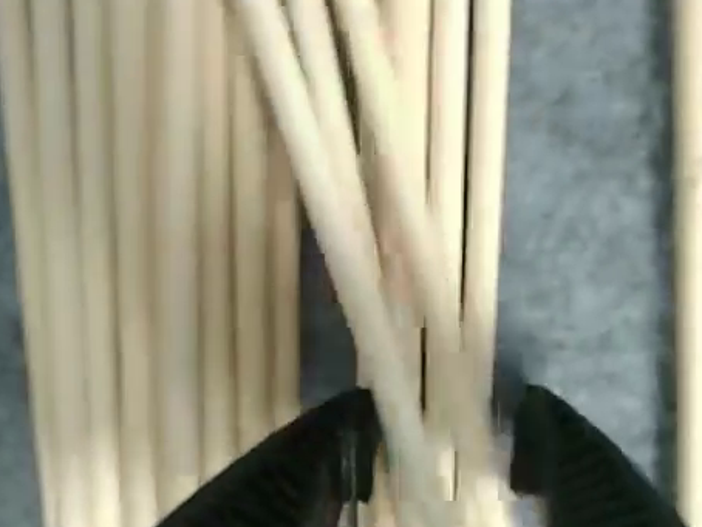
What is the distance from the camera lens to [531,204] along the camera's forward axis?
117mm

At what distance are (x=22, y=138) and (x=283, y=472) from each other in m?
0.072

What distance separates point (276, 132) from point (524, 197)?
0.143ft

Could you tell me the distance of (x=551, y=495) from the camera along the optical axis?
0.093m

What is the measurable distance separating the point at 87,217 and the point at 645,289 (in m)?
0.097

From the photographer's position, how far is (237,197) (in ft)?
0.396

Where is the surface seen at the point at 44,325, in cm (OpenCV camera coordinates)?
(-5.4, 1.1, 12.8)

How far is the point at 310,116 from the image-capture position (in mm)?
110

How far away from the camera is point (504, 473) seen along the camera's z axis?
4.71 inches

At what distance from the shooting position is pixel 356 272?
0.114m

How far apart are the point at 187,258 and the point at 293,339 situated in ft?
0.074

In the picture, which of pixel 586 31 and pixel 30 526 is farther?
pixel 30 526

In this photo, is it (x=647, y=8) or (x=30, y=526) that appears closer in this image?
(x=647, y=8)

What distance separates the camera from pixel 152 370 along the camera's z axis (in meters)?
0.127

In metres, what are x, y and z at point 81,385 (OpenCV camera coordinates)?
(-0.048, 0.022, 0.129)

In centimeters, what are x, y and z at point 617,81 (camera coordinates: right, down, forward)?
(4.4, -3.0, 11.3)

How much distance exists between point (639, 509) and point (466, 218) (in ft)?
0.175

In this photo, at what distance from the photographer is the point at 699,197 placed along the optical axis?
0.367 feet

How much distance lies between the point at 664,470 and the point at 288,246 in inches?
3.10

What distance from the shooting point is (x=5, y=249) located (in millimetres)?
130
